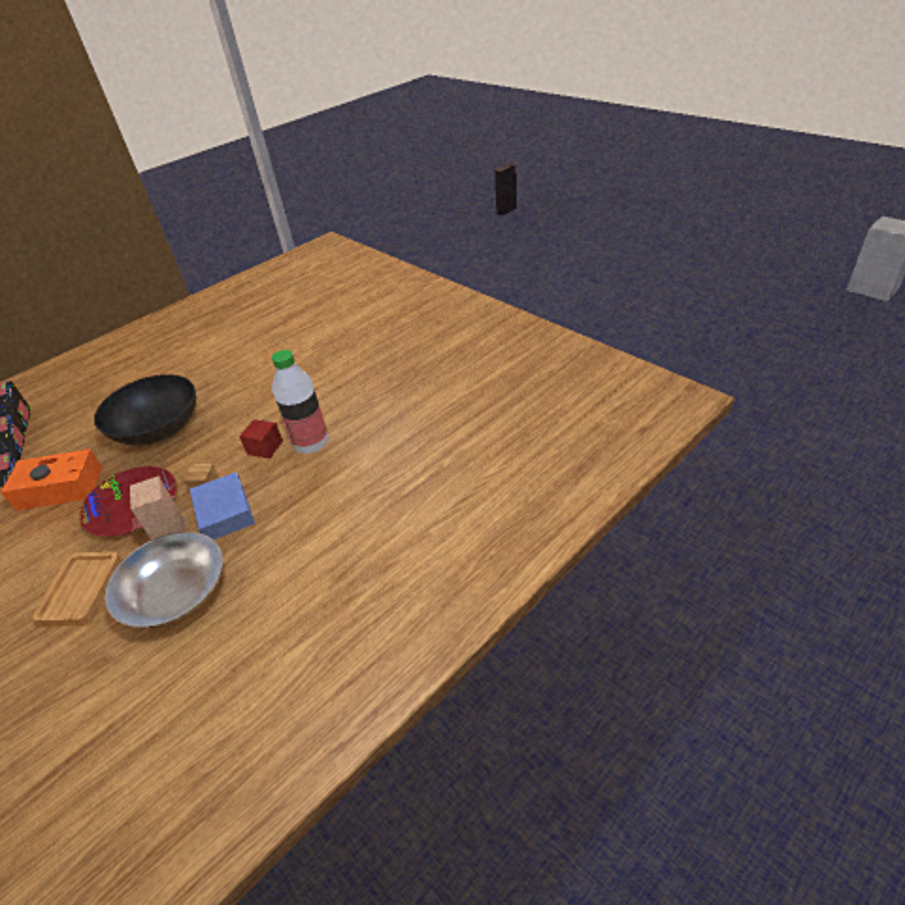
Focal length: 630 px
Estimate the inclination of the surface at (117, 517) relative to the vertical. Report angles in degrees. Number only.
90
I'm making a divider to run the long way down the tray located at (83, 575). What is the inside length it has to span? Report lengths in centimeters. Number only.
9.2
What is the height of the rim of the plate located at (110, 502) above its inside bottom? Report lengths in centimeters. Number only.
1.1
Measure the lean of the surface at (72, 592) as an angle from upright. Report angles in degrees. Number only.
90
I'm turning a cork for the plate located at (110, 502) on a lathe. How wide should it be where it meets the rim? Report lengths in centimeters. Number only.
13.4
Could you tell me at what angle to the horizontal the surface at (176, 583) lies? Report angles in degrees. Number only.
0
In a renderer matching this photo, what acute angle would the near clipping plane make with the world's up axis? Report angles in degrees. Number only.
43
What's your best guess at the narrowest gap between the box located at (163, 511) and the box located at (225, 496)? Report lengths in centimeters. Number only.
2.2
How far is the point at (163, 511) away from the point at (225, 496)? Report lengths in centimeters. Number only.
8.8
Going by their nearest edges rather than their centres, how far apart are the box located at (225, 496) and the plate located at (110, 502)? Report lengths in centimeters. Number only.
3.0
